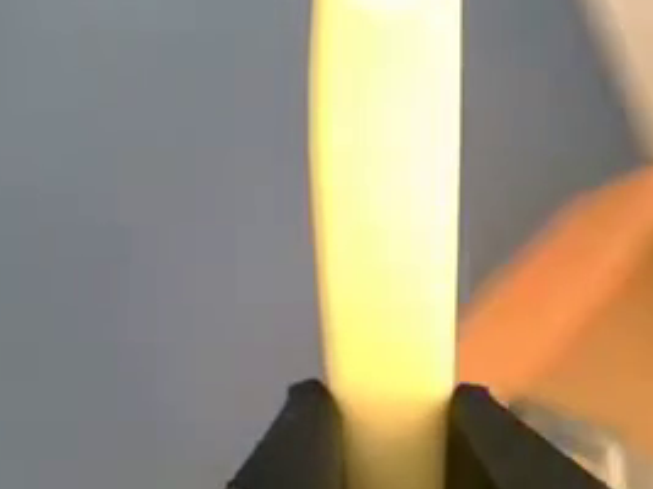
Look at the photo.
From the camera's point of view, how much farther is the point at <531, 257> than the point at <223, 409>? Round it. -> 3 centimeters
Is it the point at <372, 162> or the point at <15, 477> that's closer to the camera? -> the point at <372, 162>
How far off is the point at <487, 429> from whoever took this picture? Round it. -> 9 centimeters
Please tell me the depth of the point at <333, 397> as seen from the camera. Round it. -> 10 centimeters
Could you check if the point at <306, 409> is closer to the camera than 4 centimeters? -> no
What's the as-the-crow-flies distance from the point at <372, 162> to the point at <333, 397>? Round it. -> 3 centimeters
Can you estimate how far the point at <15, 477> is from the point at <487, 429>? Round it. -> 15 centimeters
